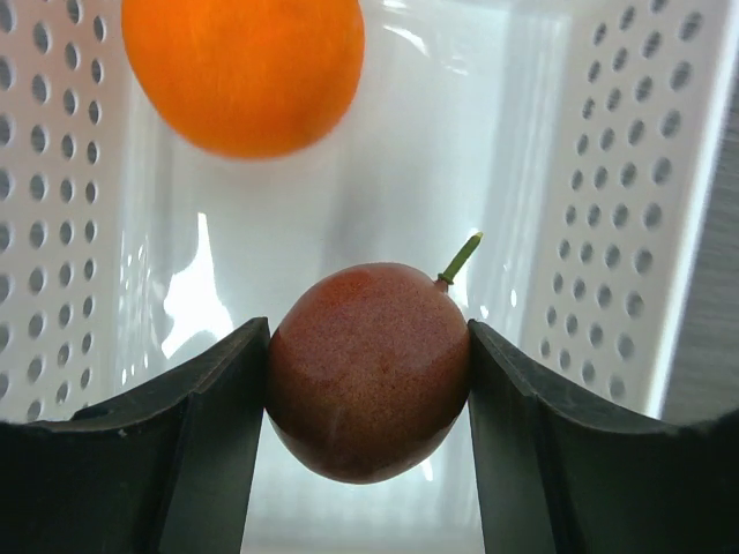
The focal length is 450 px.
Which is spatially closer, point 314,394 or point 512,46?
point 314,394

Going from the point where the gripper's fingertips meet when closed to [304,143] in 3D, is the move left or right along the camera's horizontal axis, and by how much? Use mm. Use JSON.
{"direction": "left", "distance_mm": 21}

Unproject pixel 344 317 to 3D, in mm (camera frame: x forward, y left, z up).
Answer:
(123, 7, -11)

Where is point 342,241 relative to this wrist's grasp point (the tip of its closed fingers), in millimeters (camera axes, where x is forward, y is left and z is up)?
(54, 10, 34)

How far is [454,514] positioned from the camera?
229 mm

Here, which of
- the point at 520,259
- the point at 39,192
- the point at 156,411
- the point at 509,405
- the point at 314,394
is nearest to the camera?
the point at 156,411

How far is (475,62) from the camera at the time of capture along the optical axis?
0.653 feet

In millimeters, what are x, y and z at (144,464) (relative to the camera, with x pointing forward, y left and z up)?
(65, 33, -27)

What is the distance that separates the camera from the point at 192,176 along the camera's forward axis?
0.633 ft

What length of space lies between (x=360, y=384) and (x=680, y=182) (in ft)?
0.372

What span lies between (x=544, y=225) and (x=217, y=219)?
0.482 feet

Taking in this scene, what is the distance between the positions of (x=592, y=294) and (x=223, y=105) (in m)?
0.146

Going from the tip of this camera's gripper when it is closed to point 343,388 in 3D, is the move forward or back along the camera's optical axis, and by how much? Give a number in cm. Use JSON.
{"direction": "back", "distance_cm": 3.4}

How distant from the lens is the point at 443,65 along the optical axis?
19.8cm

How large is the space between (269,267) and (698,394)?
0.232m

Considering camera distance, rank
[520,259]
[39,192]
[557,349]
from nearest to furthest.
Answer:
[39,192] < [557,349] < [520,259]

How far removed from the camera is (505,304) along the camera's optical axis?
8.54 inches

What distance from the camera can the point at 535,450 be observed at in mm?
80

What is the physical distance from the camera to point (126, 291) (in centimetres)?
19.6

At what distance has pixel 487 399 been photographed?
0.363ft

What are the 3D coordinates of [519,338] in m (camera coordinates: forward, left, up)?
(0.219, -0.072, -0.029)

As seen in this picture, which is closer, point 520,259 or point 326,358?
point 326,358

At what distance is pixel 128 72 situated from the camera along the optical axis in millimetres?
182

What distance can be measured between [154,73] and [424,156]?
0.112 m

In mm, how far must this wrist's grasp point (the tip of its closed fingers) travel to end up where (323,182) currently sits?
79

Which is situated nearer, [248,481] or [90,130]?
[248,481]

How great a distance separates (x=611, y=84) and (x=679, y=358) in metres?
0.149
